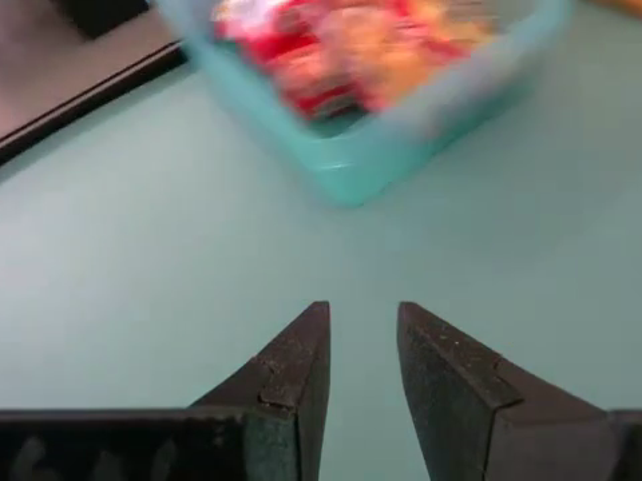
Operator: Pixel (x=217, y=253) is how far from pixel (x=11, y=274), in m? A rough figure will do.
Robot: about 0.15 metres
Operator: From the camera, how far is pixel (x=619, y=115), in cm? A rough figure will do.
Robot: about 26 centimetres
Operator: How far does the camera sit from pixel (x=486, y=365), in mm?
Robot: about 71 millimetres
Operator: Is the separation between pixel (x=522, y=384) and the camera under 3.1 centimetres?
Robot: no
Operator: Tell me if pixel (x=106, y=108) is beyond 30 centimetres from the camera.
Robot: yes
